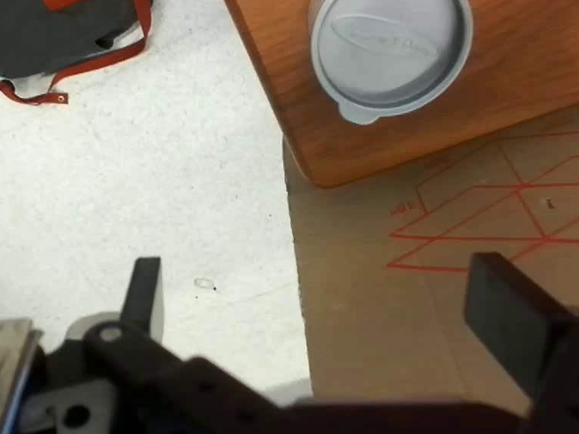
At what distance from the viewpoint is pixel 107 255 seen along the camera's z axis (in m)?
1.222

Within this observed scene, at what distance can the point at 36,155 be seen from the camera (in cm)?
109.1

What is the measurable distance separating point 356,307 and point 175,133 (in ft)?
2.819

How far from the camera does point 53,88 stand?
102.1 cm

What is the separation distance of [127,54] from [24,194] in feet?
1.303

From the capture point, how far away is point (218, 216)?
1.180 metres

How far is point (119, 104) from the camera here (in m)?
1.044

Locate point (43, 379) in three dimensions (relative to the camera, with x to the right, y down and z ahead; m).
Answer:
(-0.048, 0.032, 0.104)

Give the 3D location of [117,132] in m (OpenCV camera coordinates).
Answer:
(-0.340, -0.168, 1.073)

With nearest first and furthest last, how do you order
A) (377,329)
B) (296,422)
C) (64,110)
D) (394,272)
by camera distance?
1. (296,422)
2. (377,329)
3. (394,272)
4. (64,110)

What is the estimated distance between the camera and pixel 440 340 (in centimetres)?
25.5

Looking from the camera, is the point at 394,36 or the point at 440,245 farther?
the point at 440,245

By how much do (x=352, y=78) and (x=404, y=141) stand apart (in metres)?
0.082

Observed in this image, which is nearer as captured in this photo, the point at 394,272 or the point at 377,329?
the point at 377,329

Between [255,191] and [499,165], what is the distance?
2.768ft

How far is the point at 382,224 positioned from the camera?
1.085ft

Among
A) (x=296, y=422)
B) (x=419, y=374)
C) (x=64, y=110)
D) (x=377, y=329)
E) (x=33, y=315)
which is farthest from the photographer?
(x=33, y=315)

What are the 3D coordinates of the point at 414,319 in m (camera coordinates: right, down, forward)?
(0.057, 0.048, 0.269)

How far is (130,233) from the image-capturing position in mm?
1193

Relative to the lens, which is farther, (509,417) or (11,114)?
(11,114)

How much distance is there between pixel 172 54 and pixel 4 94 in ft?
1.125

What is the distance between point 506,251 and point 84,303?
1.183m

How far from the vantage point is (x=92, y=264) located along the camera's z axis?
1233 millimetres
